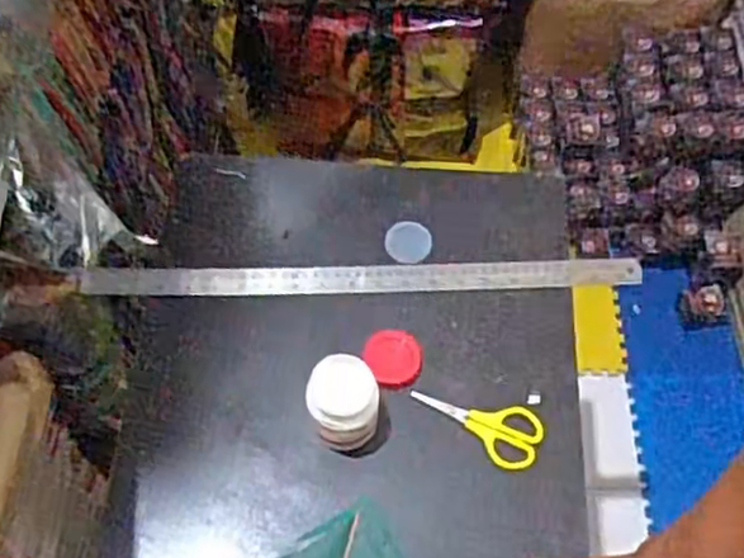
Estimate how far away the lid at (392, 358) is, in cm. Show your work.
Edge pixels: (362, 358), (422, 358)
Real size ≈ 5.4 cm
Size in the image = 422 - 362 = 60 px
Focal length ≈ 830 px
Depth = focal length * real size / size in the image = 830 * 5.4 / 60 = 74.7 cm
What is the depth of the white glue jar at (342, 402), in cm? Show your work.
Edge pixels: (342, 353), (342, 452)
Real size ≈ 8.1 cm
Size in the image = 452 - 353 = 99 px
Depth = focal length * real size / size in the image = 830 * 8.1 / 99 = 67.9 cm
